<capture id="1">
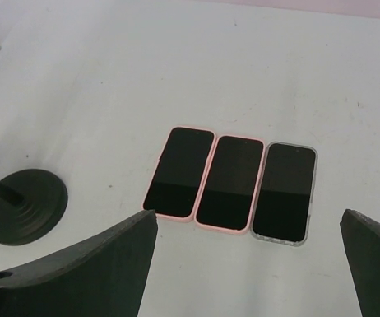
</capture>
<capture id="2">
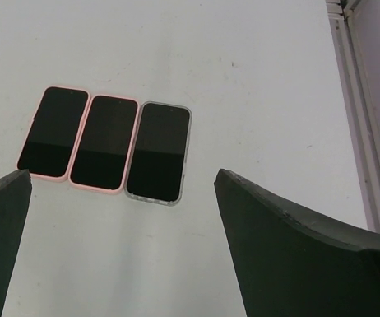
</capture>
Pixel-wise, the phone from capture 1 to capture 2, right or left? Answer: left
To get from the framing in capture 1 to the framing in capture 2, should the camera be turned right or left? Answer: right
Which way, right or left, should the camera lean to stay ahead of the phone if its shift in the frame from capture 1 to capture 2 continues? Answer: left
